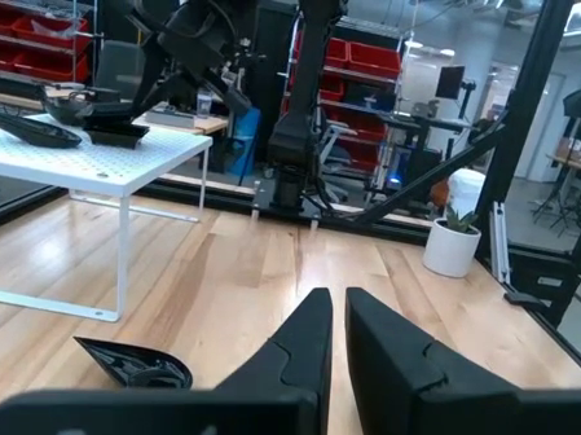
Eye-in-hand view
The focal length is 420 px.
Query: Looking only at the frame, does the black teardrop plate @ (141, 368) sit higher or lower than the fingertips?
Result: lower
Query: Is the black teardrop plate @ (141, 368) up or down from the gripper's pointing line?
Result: down
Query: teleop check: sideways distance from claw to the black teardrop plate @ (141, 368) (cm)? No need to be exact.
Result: left by 13 centimetres
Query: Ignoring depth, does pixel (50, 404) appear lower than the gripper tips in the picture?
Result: yes
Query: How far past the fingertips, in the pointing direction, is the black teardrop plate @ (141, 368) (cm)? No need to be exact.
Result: 17 centimetres
